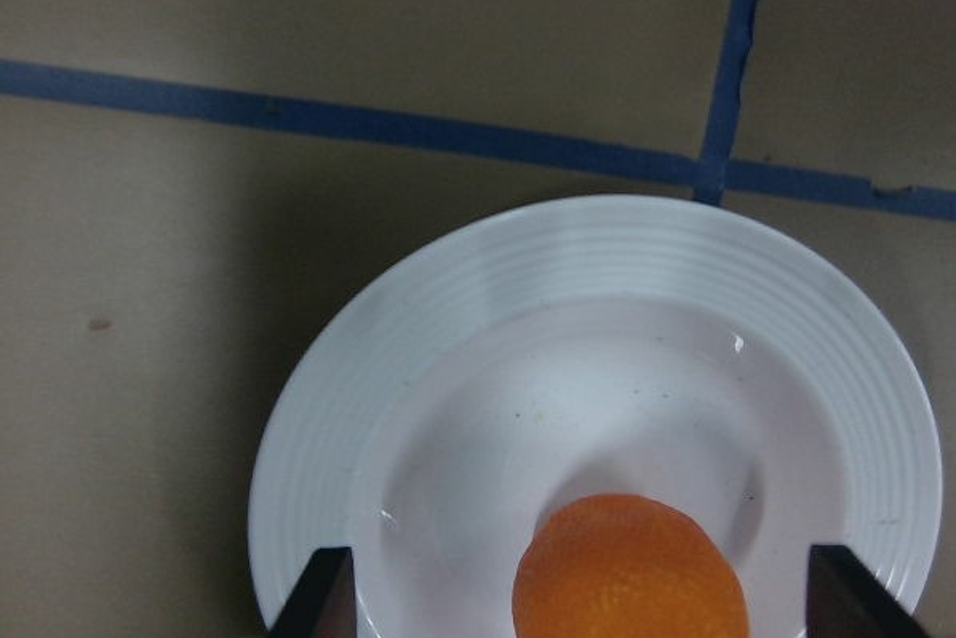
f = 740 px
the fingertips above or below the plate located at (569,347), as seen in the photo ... Below.
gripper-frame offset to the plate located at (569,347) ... 0.4 cm right, 3.4 cm up, 8.0 cm forward.
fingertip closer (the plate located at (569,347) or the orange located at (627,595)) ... The orange.
